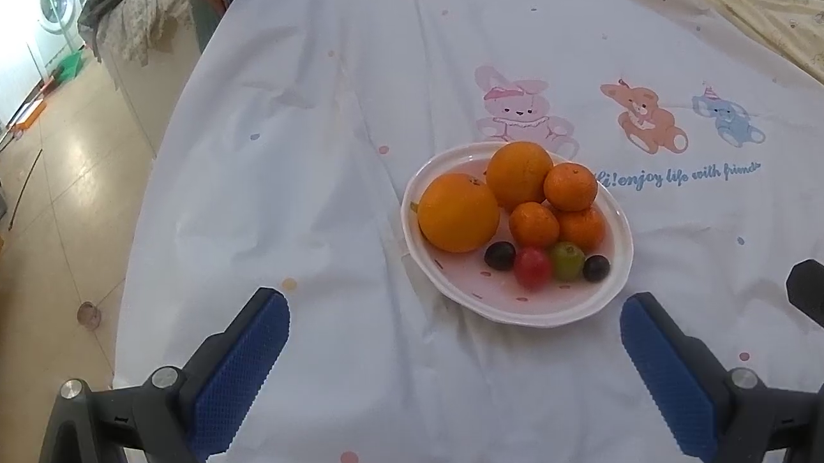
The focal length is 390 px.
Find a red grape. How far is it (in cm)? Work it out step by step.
Pixel: (531, 267)
Edge pixels: (528, 291), (537, 249)
Size in pixels = sqrt((537 - 528)^2 + (291 - 249)^2) = 43 px
Actual size ≈ 3.3 cm
Depth = focal length * actual size / size in pixels = 390 * 3.3 / 43 = 29.9 cm
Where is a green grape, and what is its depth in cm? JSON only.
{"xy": [567, 261], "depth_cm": 29.2}
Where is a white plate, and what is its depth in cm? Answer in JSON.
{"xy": [618, 283], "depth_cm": 27.8}
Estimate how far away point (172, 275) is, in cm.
24.0
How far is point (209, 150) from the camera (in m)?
0.327
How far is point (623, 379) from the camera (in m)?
0.242
